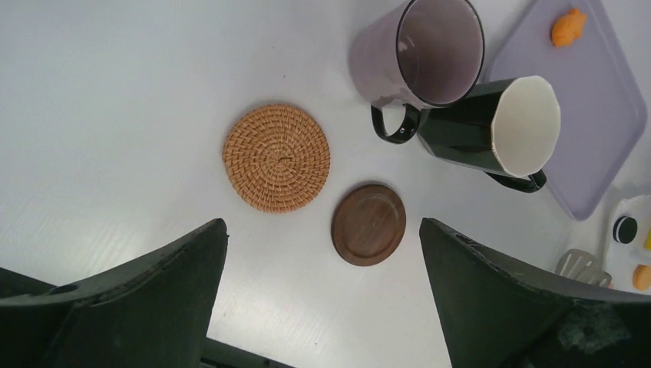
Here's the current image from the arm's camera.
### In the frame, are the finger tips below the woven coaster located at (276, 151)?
Yes

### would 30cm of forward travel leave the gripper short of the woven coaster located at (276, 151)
No

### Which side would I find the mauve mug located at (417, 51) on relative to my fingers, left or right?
Right

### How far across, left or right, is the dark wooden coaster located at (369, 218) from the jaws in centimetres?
4.7cm right

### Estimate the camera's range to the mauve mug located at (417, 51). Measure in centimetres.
Roughly 33.1cm

